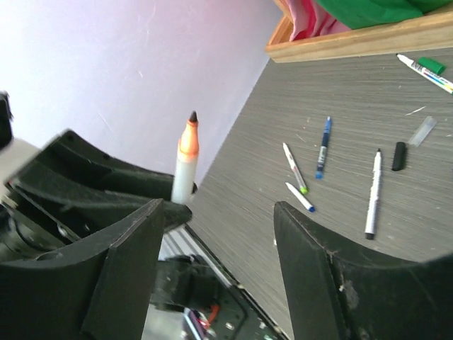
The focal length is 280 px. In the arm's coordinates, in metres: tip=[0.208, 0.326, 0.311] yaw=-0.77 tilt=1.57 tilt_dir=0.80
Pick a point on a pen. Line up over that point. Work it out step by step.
Pen: pixel (323, 151)
Going straight down, the gripper lands at: (422, 304)
Error right in the picture: about -0.046 m
Error up in the picture: about 0.250 m
Picture right, in the arm's axes = (cos(yaw), sin(yaw)) = (cos(-0.77), sin(-0.77)) = (0.718, -0.696)
Picture up, in the arm's axes = (-sin(yaw), cos(yaw)) = (0.696, 0.718)
Move = error right * picture right + error up * picture up = -0.046 * (0.718, -0.696) + 0.250 * (0.696, 0.718) = (0.141, 0.212) m
Goal = tip + move = (0.208, 0.326) + (0.141, 0.212) = (0.349, 0.538) m
Length of the move = sqrt(0.141^2 + 0.212^2) = 0.255 m
Lined up before the move (within 0.02 m)? 0.255 >= 0.02, so no
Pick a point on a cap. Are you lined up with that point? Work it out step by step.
Cap: pixel (434, 66)
Going straight down, the gripper lands at: (422, 304)
Error right in the picture: about 0.143 m
Error up in the picture: about 0.281 m
Picture right, in the arm's axes = (cos(yaw), sin(yaw)) = (cos(-0.77), sin(-0.77)) = (0.718, -0.696)
Picture up, in the arm's axes = (-sin(yaw), cos(yaw)) = (0.696, 0.718)
Move = error right * picture right + error up * picture up = 0.143 * (0.718, -0.696) + 0.281 * (0.696, 0.718) = (0.298, 0.102) m
Goal = tip + move = (0.208, 0.326) + (0.298, 0.102) = (0.506, 0.428) m
Length of the move = sqrt(0.298^2 + 0.102^2) = 0.315 m
Lined up (within 0.02 m)? 0.315 >= 0.02, so no
